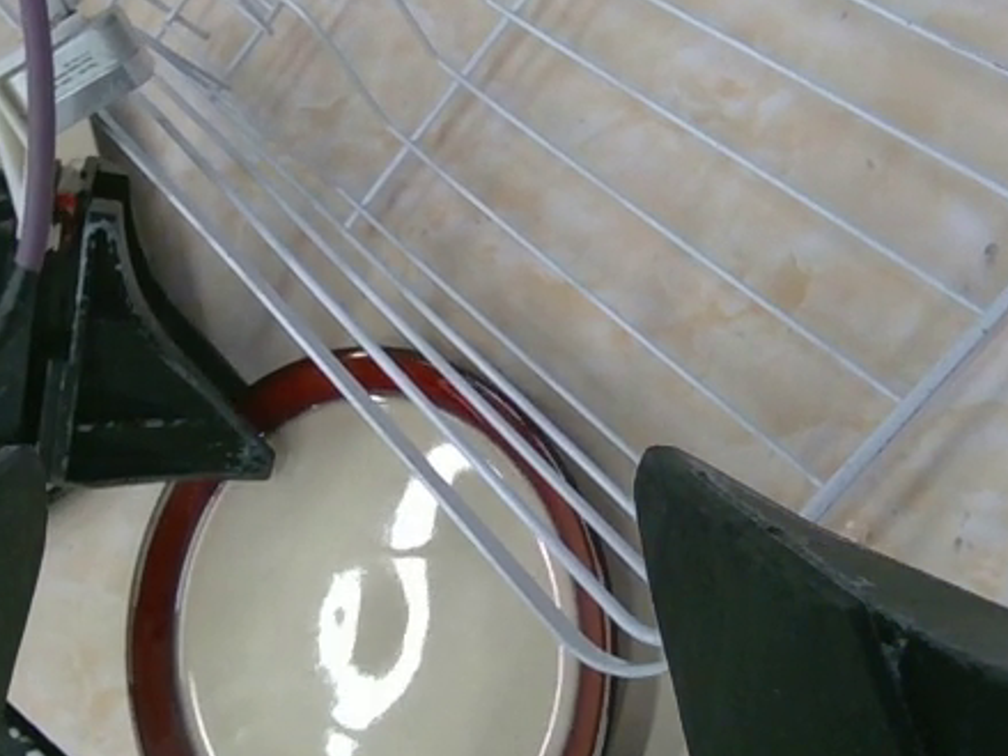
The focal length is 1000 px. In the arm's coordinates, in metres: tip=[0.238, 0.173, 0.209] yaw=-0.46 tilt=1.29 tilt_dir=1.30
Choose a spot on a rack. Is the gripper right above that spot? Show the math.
Rack: pixel (655, 104)
Going straight down, the gripper lands at: (702, 584)
Gap right in the picture: about 0.006 m, ignoring height (the point only appears left of the landing spot because of the viewpoint)
Gap up in the picture: about 0.165 m
Picture right, in the arm's axes = (cos(yaw), sin(yaw)) = (cos(-0.46), sin(-0.46)) = (0.896, -0.444)
Picture up, in the arm's axes = (-sin(yaw), cos(yaw)) = (0.444, 0.896)
Move = gap right * picture right + gap up * picture up = 0.006 * (0.896, -0.444) + 0.165 * (0.444, 0.896) = (0.079, 0.145) m
Target = tip + move = (0.238, 0.173) + (0.079, 0.145) = (0.317, 0.318) m
Distance to move = sqrt(0.079^2 + 0.145^2) = 0.165 m
Lined up (within 0.02 m)? 0.165 >= 0.02, so no
